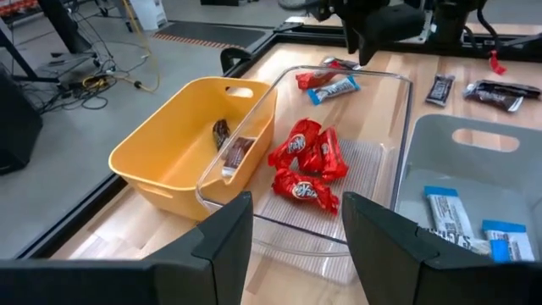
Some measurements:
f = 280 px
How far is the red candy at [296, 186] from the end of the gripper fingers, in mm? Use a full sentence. The gap from the gripper tips to the red candy at [296, 186] is around 211 mm.
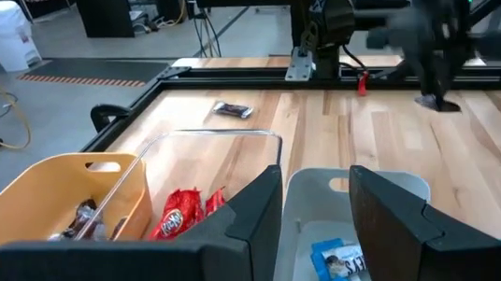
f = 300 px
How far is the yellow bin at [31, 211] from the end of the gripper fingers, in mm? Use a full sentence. The gap from the gripper tips to the yellow bin at [31, 211] is around 397 mm.
